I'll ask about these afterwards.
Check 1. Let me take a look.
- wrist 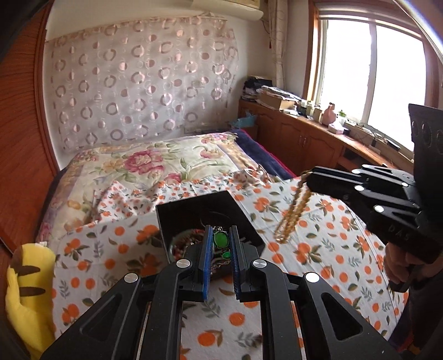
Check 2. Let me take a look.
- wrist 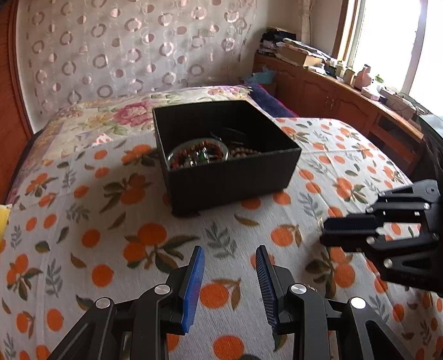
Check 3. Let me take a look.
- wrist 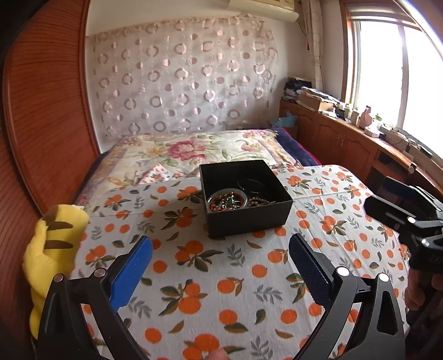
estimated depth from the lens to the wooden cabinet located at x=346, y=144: 115.9 centimetres
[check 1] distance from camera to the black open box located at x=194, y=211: 28.9 centimetres
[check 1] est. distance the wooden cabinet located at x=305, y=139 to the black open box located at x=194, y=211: 142.8 centimetres
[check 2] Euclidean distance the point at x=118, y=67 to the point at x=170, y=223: 196.3 centimetres
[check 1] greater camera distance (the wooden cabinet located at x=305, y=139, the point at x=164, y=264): the wooden cabinet located at x=305, y=139
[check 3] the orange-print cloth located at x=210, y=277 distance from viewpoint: 19.9 centimetres
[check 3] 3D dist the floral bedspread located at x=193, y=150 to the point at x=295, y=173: 84.0 centimetres
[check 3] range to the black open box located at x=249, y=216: 23.2 centimetres
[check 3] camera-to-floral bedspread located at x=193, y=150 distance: 111.9 centimetres
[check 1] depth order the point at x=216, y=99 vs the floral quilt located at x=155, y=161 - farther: the point at x=216, y=99
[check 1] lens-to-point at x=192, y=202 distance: 28.2 centimetres
